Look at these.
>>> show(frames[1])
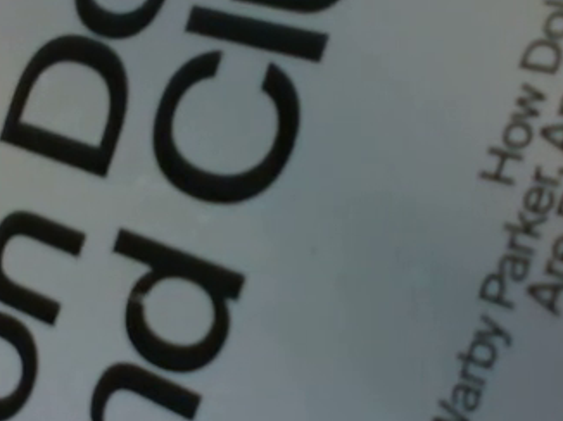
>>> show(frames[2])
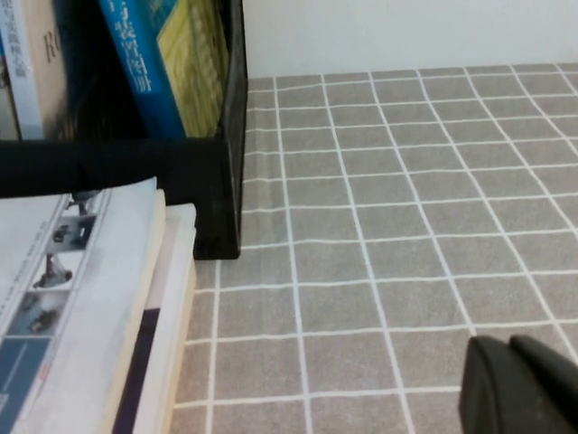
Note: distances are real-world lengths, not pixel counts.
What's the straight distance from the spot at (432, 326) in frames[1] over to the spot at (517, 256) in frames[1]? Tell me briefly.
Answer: Best guess: 1.1 cm.
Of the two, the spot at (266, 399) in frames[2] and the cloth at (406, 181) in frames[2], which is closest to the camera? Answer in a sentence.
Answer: The spot at (266, 399) in frames[2] is the nearer one.
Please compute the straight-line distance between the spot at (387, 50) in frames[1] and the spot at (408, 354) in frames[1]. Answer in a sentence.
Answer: I get 3.4 cm.
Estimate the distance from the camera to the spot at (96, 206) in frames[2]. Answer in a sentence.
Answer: The camera is 30.2 cm from the spot at (96, 206) in frames[2].
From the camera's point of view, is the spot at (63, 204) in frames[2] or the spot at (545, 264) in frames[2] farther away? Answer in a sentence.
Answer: The spot at (545, 264) in frames[2] is more distant.
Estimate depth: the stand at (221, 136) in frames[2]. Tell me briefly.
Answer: Around 31.3 cm.
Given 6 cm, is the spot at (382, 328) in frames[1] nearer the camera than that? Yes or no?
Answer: no
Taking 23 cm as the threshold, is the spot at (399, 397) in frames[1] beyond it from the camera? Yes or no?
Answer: no
